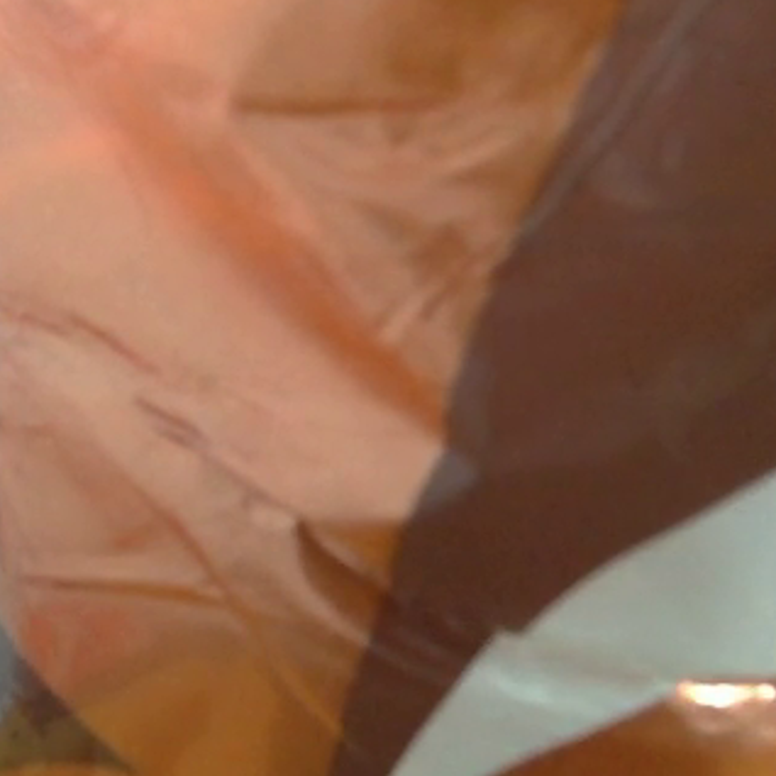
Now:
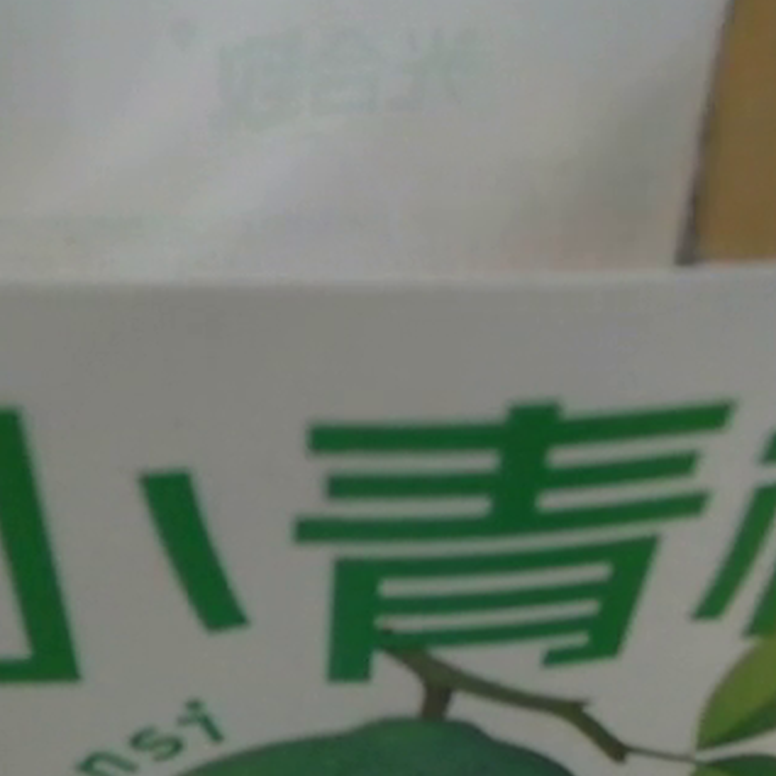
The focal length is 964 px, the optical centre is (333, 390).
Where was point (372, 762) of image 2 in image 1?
out of view
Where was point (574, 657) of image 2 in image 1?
out of view
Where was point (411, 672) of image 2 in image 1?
out of view
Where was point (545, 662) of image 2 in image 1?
out of view
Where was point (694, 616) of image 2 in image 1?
out of view
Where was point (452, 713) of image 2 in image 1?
out of view
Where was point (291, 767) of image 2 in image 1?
out of view
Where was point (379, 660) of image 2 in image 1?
out of view
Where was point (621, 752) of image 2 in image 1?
out of view
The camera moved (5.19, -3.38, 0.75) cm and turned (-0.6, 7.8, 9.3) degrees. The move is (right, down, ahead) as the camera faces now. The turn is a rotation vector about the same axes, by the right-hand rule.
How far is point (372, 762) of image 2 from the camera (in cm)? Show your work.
In image 1: out of view, so can't triangulate
Depth by eye ≈ 5.5 cm
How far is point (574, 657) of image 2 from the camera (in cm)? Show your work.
In image 1: out of view, so can't triangulate
Depth by eye ≈ 5.2 cm
